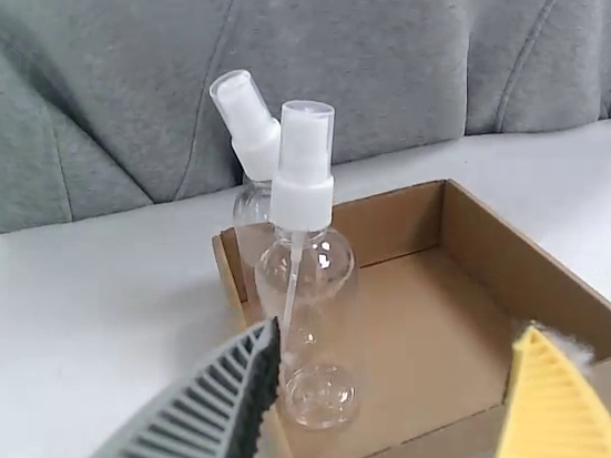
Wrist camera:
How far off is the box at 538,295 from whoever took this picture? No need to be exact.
~29 cm
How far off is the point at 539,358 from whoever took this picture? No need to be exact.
~10 cm
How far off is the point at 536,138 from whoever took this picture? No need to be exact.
~51 cm
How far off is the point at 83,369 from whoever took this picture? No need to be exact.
~32 cm
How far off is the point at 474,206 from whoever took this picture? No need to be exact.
~33 cm
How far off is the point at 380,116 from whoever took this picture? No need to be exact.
~49 cm
